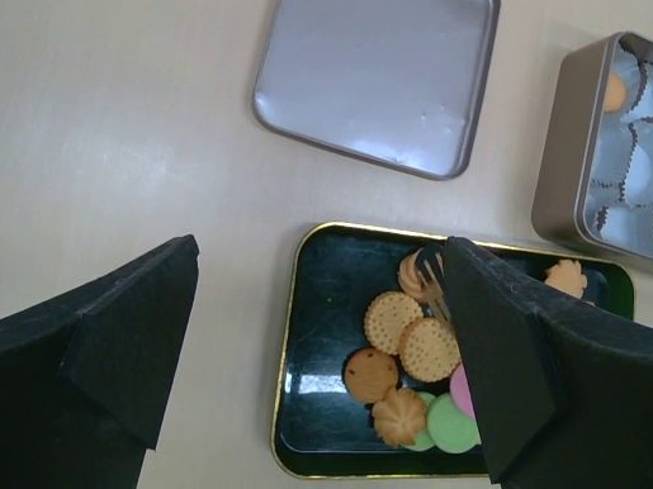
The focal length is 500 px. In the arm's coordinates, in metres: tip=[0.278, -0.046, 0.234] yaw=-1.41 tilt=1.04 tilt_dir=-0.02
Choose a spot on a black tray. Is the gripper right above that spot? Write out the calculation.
Black tray: at (323, 435)
Where the gripper would land: (241, 250)
Offset right in the picture: about 0.064 m
Offset up in the picture: about -0.139 m
Picture right, in the arm's axes = (cos(yaw), sin(yaw)) = (cos(-1.41), sin(-1.41)) = (0.160, -0.987)
Picture up, in the arm's axes = (-sin(yaw), cos(yaw)) = (0.987, 0.160)
Move = offset right * picture right + offset up * picture up = 0.064 * (0.160, -0.987) + (-0.139) * (0.987, 0.160) = (-0.127, -0.085) m
Goal = tip + move = (0.278, -0.046) + (-0.127, -0.085) = (0.151, -0.131) m
Distance to move = sqrt((-0.127)^2 + (-0.085)^2) = 0.153 m
Lined up (within 0.02 m)? 0.153 >= 0.02, so no
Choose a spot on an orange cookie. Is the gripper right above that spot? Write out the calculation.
Orange cookie: at (370, 371)
Where the gripper would land: (241, 250)
Offset right in the picture: about 0.099 m
Offset up in the picture: about -0.092 m
Picture right, in the arm's axes = (cos(yaw), sin(yaw)) = (cos(-1.41), sin(-1.41)) = (0.160, -0.987)
Picture up, in the arm's axes = (-sin(yaw), cos(yaw)) = (0.987, 0.160)
Move = offset right * picture right + offset up * picture up = 0.099 * (0.160, -0.987) + (-0.092) * (0.987, 0.160) = (-0.075, -0.112) m
Goal = tip + move = (0.278, -0.046) + (-0.075, -0.112) = (0.203, -0.158) m
Distance to move = sqrt((-0.075)^2 + (-0.112)^2) = 0.135 m
Lined up (within 0.02 m)? 0.135 >= 0.02, so no
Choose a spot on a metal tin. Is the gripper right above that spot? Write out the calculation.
Metal tin: at (374, 70)
Where the gripper would land: (241, 250)
Offset right in the picture: about 0.104 m
Offset up in the picture: about 0.146 m
Picture right, in the arm's axes = (cos(yaw), sin(yaw)) = (cos(-1.41), sin(-1.41)) = (0.160, -0.987)
Picture up, in the arm's axes = (-sin(yaw), cos(yaw)) = (0.987, 0.160)
Move = offset right * picture right + offset up * picture up = 0.104 * (0.160, -0.987) + 0.146 * (0.987, 0.160) = (0.161, -0.079) m
Goal = tip + move = (0.278, -0.046) + (0.161, -0.079) = (0.439, -0.125) m
Distance to move = sqrt(0.161^2 + (-0.079)^2) = 0.179 m
Lined up (within 0.02 m)? 0.179 >= 0.02, so no
